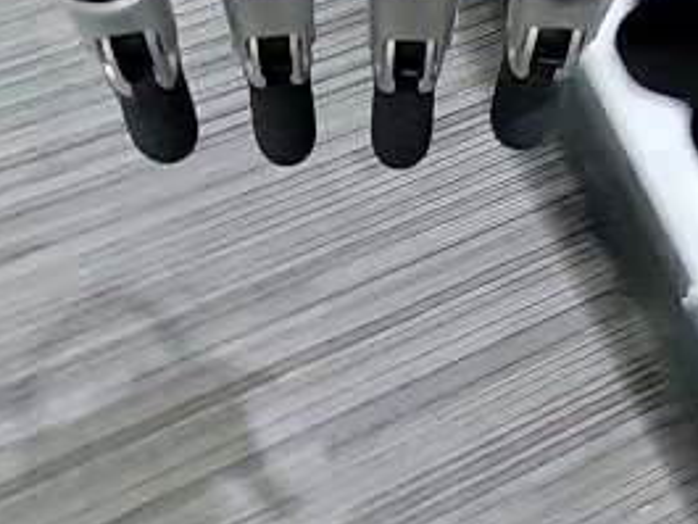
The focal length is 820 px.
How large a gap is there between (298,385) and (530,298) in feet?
0.638

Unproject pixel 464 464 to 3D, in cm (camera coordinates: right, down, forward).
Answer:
(8.7, 15.2, 59.4)

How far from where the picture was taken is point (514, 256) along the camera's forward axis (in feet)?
2.128

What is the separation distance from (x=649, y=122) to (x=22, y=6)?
1.615 feet

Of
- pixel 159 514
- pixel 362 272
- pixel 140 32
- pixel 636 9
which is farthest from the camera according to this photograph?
pixel 362 272

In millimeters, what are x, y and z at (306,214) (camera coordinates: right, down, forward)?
(-32, -36, 649)

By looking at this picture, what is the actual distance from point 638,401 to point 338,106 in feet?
1.101

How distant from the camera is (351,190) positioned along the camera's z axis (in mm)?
657

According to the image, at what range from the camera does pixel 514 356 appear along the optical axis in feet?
2.041

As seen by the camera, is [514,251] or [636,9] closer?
[636,9]

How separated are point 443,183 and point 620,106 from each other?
16.7 cm

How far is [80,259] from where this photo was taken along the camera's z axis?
627 millimetres

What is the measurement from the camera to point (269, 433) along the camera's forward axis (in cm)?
59.4

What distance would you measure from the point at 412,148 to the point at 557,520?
48.5 cm

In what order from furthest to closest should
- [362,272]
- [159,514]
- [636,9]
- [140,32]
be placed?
[362,272], [159,514], [140,32], [636,9]

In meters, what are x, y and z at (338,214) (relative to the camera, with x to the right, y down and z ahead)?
(-0.008, -0.037, 0.650)

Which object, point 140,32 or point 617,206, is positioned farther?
point 617,206

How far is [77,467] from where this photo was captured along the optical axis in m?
0.579

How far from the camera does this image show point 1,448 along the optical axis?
0.580m

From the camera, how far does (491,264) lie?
64.5 centimetres

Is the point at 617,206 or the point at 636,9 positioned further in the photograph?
the point at 617,206

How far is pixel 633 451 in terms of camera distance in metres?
0.604

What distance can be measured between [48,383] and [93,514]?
0.100 metres
